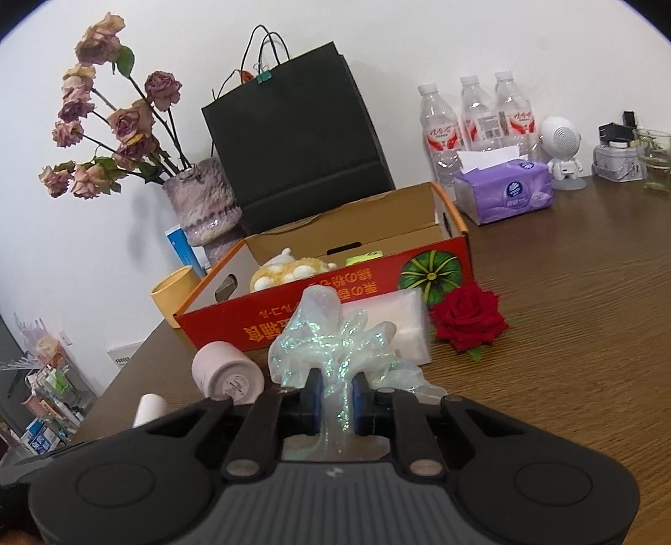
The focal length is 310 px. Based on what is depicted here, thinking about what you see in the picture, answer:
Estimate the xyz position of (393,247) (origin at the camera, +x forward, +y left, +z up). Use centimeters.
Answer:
(44.2, -8.3, 8.0)

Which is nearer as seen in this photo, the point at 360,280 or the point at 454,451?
the point at 454,451

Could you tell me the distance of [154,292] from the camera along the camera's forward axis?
1.630 ft

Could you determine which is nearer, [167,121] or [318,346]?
[318,346]

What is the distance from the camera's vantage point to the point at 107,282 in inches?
33.23

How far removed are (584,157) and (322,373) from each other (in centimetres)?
66.2

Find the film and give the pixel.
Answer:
(335, 352)

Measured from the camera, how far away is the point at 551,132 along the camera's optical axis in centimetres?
37.6

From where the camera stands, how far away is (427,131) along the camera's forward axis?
44.6cm

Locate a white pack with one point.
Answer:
(404, 325)

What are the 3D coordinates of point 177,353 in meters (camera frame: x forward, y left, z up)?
(0.414, 0.233, -0.074)

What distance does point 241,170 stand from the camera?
469 millimetres

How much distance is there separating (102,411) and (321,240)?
0.444 m

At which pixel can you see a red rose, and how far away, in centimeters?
(469, 321), 21.7 centimeters

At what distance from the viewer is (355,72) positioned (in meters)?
0.444

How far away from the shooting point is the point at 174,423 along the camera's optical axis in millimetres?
70

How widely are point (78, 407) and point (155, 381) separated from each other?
63.26 inches

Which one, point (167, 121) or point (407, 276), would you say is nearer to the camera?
point (407, 276)

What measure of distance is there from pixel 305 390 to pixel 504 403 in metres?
0.143

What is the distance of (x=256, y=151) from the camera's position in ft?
1.468
